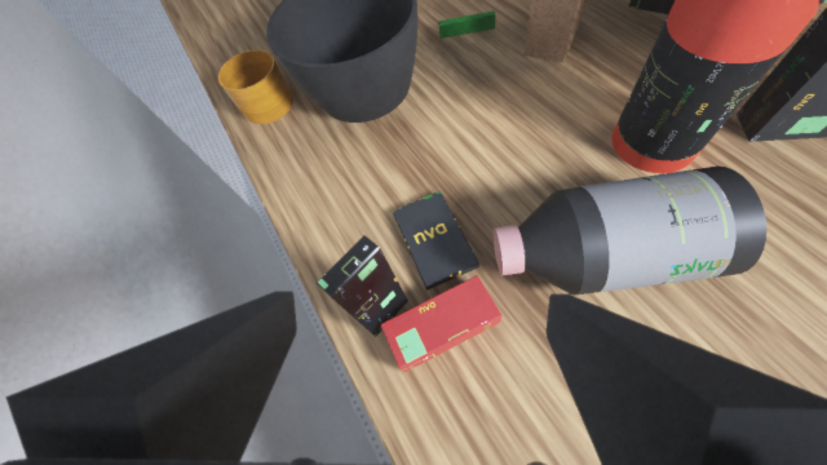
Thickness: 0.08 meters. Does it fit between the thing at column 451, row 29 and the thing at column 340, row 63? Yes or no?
No
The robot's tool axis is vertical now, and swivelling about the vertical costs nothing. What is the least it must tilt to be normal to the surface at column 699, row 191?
8 degrees
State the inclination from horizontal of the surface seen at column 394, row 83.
76 degrees
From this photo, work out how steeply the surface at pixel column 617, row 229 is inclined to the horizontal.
18 degrees
